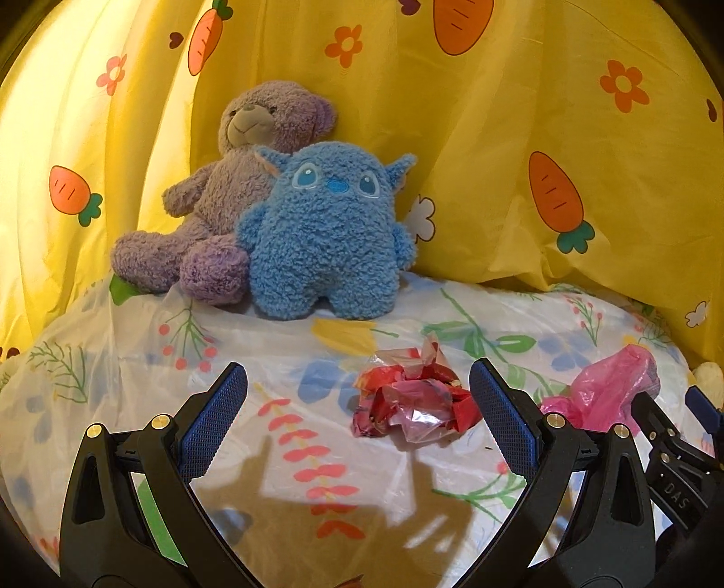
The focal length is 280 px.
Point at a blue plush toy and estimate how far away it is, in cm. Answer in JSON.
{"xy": [325, 235], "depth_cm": 25.7}
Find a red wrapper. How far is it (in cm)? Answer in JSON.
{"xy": [408, 388], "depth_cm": 15.2}
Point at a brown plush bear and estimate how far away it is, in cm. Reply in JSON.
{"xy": [283, 117], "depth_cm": 32.5}
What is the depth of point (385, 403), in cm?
16.1
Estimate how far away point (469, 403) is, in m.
0.155
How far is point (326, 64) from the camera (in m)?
0.338
